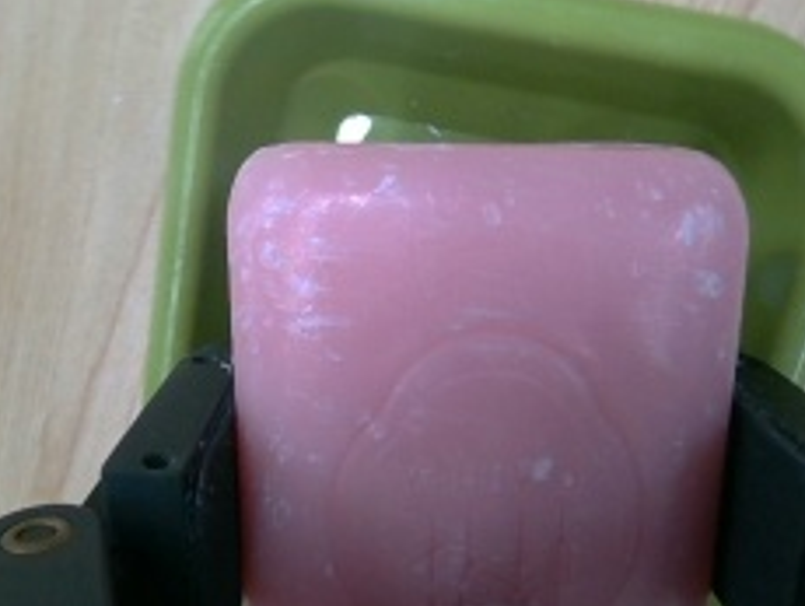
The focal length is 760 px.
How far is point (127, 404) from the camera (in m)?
0.16
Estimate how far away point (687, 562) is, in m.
0.08
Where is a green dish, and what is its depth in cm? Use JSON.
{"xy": [400, 54], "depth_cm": 11.1}
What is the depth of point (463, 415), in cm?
7.2
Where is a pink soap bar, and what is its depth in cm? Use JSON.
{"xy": [484, 288], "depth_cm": 7.0}
